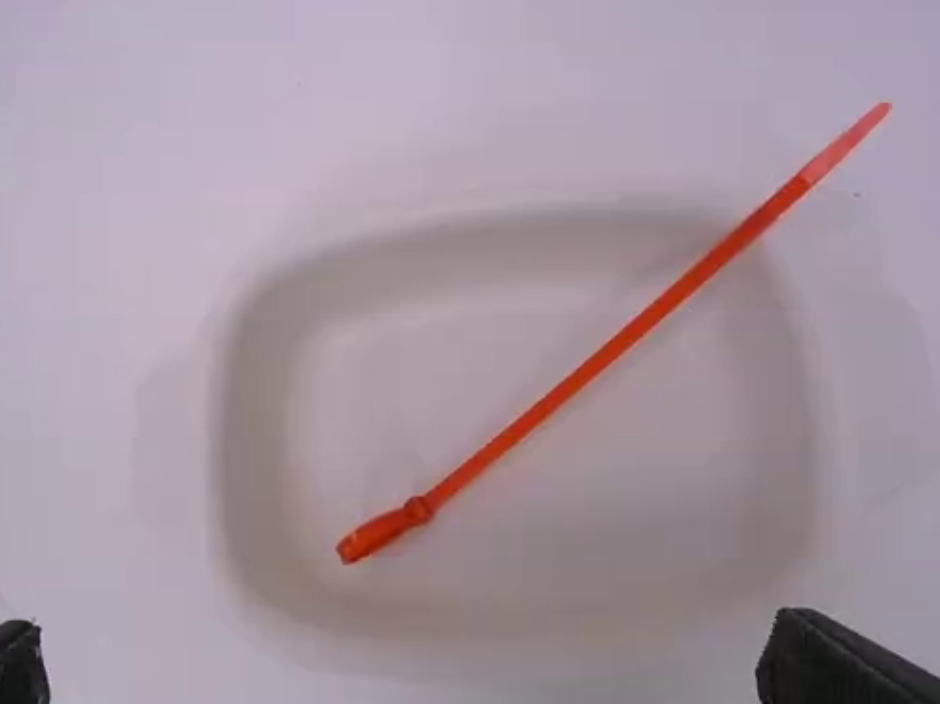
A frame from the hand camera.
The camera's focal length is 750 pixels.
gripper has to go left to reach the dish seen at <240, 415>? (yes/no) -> Yes
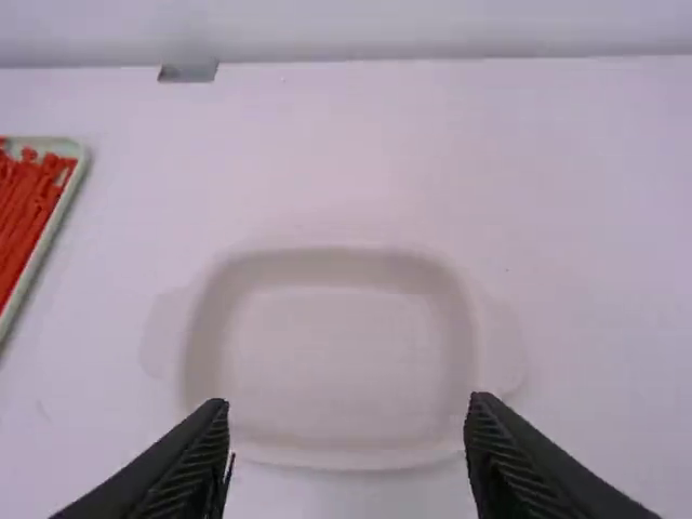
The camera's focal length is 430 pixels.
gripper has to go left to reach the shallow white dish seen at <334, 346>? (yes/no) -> Yes
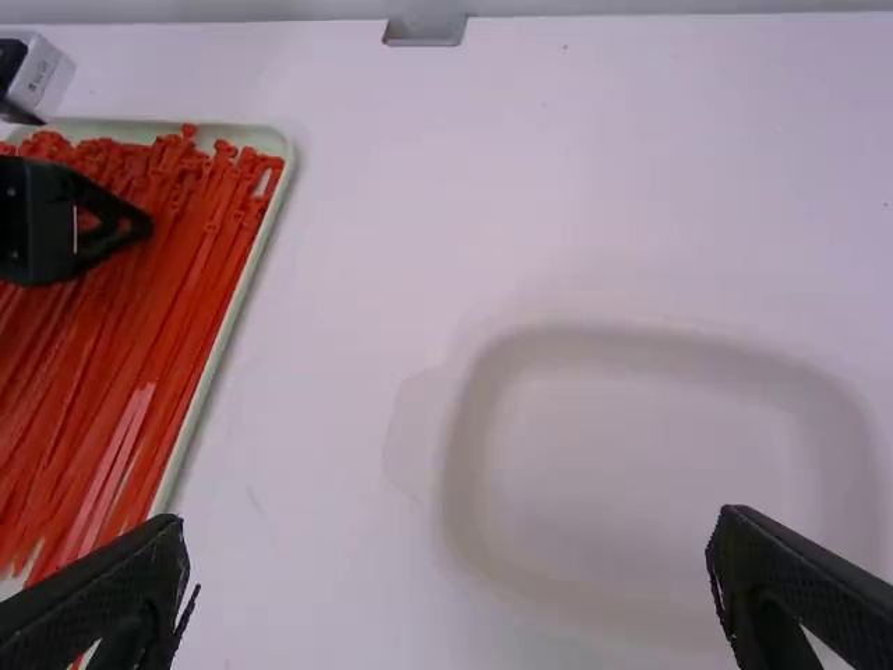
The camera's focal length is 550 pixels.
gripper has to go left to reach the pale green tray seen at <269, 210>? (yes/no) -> Yes
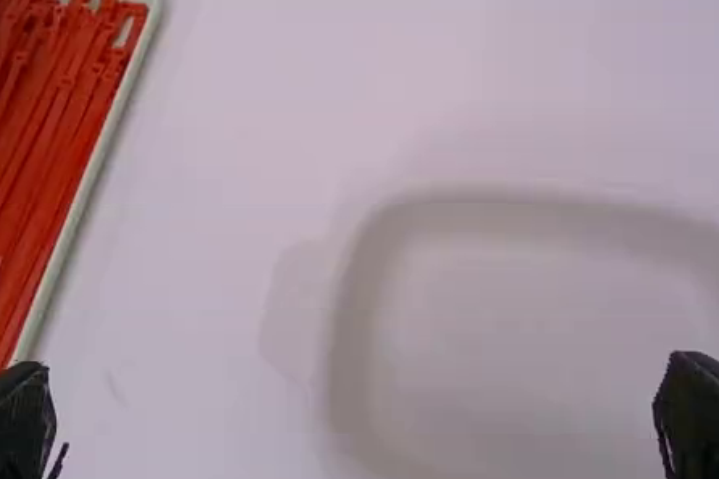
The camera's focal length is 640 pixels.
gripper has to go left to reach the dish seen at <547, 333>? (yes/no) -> No
